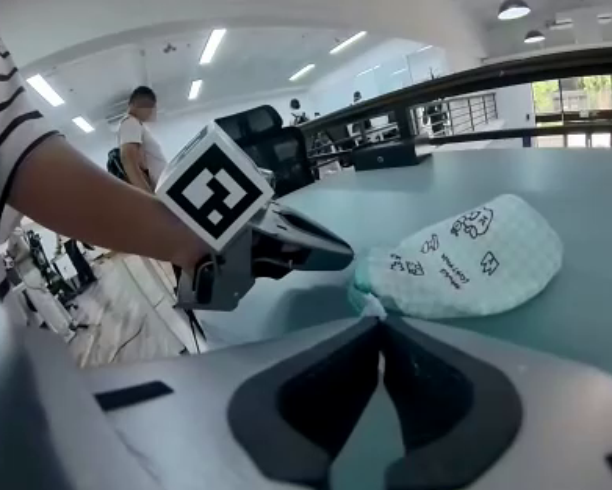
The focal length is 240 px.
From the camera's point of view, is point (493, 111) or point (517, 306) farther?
point (493, 111)

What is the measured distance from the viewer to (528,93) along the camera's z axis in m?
3.50

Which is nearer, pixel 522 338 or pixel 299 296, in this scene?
pixel 522 338

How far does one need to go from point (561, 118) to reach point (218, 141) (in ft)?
24.25

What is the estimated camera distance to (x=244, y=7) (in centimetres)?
165.4

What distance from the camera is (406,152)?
0.63m

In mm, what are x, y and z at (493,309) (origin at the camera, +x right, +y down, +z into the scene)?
(143, 59, 150)

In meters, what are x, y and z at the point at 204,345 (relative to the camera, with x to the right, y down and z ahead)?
(-0.125, 0.121, 0.290)

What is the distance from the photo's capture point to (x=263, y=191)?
7.32 inches

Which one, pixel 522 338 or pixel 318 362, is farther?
pixel 522 338

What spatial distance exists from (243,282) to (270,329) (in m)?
0.07

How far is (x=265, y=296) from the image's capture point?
0.33m

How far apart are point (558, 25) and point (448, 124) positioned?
381.9 cm

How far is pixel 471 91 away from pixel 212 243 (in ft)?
2.86

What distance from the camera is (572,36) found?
171.8 cm

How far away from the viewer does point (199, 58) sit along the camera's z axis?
11.690 feet

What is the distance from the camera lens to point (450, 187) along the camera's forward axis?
411mm

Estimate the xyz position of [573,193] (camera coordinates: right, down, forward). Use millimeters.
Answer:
(407, -62, 210)

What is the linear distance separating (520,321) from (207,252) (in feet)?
0.93

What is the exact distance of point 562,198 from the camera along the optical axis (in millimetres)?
218

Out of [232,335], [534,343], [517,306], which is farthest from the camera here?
[232,335]

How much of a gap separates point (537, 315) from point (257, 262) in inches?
10.51

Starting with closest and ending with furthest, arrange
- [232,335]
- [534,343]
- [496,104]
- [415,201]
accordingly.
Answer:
[534,343] < [232,335] < [415,201] < [496,104]
